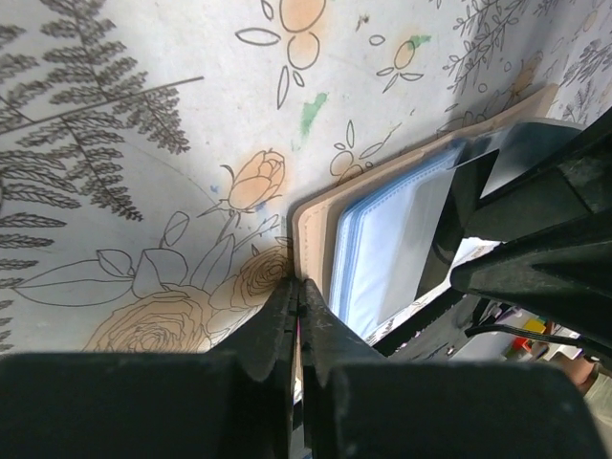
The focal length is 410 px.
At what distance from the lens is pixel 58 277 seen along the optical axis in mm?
89

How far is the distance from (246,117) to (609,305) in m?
0.16

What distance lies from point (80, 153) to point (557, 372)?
81 mm

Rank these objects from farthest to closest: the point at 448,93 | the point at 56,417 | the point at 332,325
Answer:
the point at 448,93 > the point at 332,325 > the point at 56,417

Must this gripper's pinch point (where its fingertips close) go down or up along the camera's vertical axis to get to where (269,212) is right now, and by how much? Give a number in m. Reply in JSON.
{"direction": "up", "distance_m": 0.025}

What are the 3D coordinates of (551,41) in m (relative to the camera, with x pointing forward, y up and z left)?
(0.178, 0.081, -0.106)

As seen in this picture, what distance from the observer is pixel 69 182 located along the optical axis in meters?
0.08

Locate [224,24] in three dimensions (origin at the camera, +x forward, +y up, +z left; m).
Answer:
(0.082, 0.041, 0.016)

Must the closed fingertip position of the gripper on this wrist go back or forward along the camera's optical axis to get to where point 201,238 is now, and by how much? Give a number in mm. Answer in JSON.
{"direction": "back", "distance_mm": 39}

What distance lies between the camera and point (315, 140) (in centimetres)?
11.7

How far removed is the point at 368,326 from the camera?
206mm

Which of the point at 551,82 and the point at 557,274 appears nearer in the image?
the point at 557,274

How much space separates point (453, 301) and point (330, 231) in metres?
0.21

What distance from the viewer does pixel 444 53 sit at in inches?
5.26

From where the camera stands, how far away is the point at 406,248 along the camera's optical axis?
179mm

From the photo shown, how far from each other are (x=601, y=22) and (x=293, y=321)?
21.6 centimetres

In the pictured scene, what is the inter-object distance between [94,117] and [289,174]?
2.17 inches

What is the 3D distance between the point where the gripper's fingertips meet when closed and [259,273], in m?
0.02

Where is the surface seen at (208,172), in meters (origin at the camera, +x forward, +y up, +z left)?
(0.099, 0.014, 0.024)

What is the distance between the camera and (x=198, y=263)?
115mm

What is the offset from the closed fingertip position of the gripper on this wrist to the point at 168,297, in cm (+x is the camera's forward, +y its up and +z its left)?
(-3.4, 0.1, 3.5)

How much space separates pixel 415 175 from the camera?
151 mm

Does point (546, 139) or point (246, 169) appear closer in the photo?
point (246, 169)

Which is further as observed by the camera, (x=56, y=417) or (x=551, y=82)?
(x=551, y=82)

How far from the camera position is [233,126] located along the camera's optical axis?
97 millimetres

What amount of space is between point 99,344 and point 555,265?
0.16 meters

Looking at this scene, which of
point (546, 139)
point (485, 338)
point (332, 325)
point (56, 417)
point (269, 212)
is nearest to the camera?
point (56, 417)
